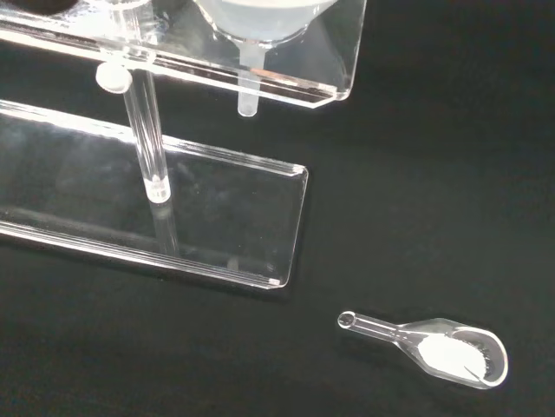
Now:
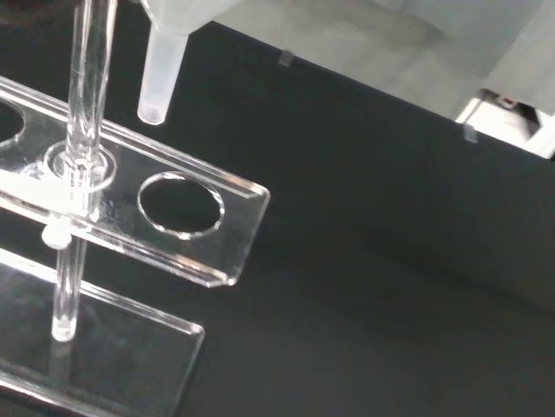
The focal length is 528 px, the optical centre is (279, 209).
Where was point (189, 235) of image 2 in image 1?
[276, 43]
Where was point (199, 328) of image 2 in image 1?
[302, 169]
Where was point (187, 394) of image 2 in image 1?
[304, 239]
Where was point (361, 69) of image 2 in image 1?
out of view
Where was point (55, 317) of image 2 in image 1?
[146, 178]
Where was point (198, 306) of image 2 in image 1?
[296, 144]
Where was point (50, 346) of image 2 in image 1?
[150, 209]
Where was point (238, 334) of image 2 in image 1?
[348, 168]
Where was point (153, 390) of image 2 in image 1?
[266, 239]
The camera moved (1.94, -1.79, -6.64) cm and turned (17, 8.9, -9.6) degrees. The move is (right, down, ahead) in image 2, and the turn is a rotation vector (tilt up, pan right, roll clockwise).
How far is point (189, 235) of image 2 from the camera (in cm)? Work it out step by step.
In image 1: (276, 43)
Lens distortion: small
With the camera's turn undone = (276, 43) rotated by (-17, -8.9, 9.6) degrees = (209, 199)
Parallax in y = 199 - 235 = -36 px
Pixels from centre = 199 - 209 = -10 px
Depth = (focal length × move down - pixels from centre × move ahead) / parallax = (528 × (-1.79) - (-10) × (-6.64)) / (-36) = (-945.12 - 66.4) / (-36) = -1011.52 / (-36) = 28.1 cm
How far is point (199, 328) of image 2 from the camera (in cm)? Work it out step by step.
In image 1: (302, 169)
Lens distortion: small
With the camera's turn undone = (302, 169) rotated by (-17, -8.9, 9.6) degrees = (212, 325)
Parallax in x = 212 - 199 = 13 px
Pixels from centre = 212 - 279 = -67 px
Depth = (focal length × move right - pixels from centre × move ahead) / parallax = (528 × 1.94 - (-67) × (-6.64)) / 13 = (1024.32 - 444.88) / 13 = 579.44 / 13 = 44.6 cm
